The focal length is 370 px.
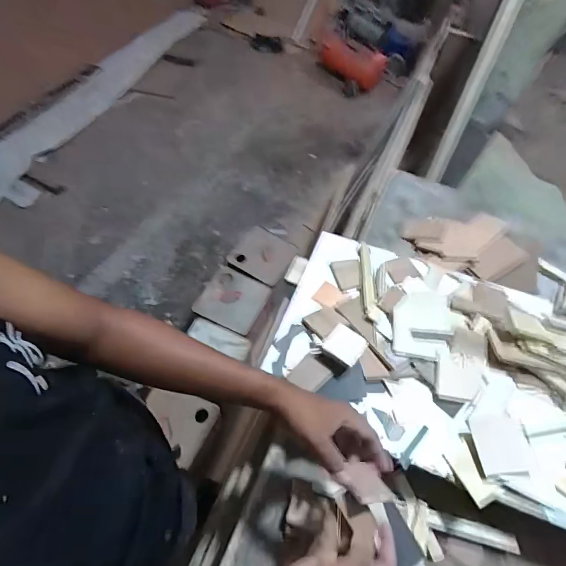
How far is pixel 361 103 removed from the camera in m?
2.147

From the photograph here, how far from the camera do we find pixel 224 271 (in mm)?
1484

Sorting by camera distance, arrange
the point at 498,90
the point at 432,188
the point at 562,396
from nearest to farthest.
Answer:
the point at 562,396 → the point at 432,188 → the point at 498,90

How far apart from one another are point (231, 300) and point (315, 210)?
39.21 inches

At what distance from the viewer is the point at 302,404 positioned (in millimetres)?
461

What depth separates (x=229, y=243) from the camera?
5.783 ft

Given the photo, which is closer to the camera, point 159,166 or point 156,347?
point 156,347

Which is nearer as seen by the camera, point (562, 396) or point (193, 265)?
point (562, 396)

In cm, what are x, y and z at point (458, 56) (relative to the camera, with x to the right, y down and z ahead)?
(68.7, -88.9, 143.7)

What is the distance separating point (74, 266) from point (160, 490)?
1.455m

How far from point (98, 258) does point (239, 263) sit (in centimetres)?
72.1

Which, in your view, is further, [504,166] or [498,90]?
[504,166]

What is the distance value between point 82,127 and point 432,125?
191.5 cm

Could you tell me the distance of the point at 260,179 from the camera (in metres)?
2.122

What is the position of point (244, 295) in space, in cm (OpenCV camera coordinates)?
(-14.5, 4.6, 138.4)

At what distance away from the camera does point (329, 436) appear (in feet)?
1.480

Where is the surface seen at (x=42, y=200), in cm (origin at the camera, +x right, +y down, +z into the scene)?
(-115.9, -39.9, 176.9)

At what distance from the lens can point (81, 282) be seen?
5.361 ft

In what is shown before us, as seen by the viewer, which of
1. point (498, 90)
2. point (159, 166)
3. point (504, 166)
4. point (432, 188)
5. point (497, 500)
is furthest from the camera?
point (159, 166)

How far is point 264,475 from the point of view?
2.025ft

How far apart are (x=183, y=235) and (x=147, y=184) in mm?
374

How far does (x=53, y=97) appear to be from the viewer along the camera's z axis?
2.053 meters

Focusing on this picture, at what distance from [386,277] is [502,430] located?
1.049 ft
